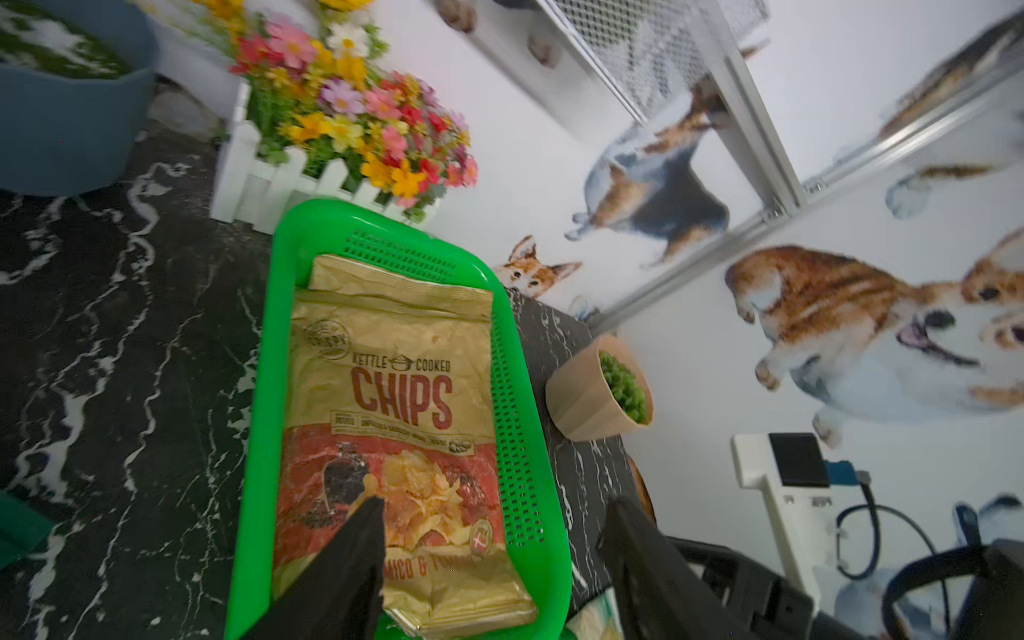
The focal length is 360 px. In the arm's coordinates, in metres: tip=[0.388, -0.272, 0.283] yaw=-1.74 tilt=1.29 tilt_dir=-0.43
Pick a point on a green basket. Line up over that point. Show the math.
Green basket: pixel (260, 387)
Spot straight below the gripper: (279, 584)
Gap right in the image ≈ -0.049 m
Gap up in the image ≈ 0.096 m
Image right, in the arm's axes = (cos(yaw), sin(yaw)) = (cos(-1.74), sin(-1.74)) = (-0.168, -0.986)
Image up, in the arm's axes = (-sin(yaw), cos(yaw)) = (0.986, -0.168)
Move = gap right × image right + gap up × image up = -0.049 × (-0.168, -0.986) + 0.096 × (0.986, -0.168) = (0.103, 0.032) m
Target = tip + move = (0.388, -0.272) + (0.103, 0.032) = (0.491, -0.240) m
Length of the move = √(0.103² + 0.032²) = 0.108 m
Already lined up (within 0.02 m)? 0.108 ≥ 0.02, so no
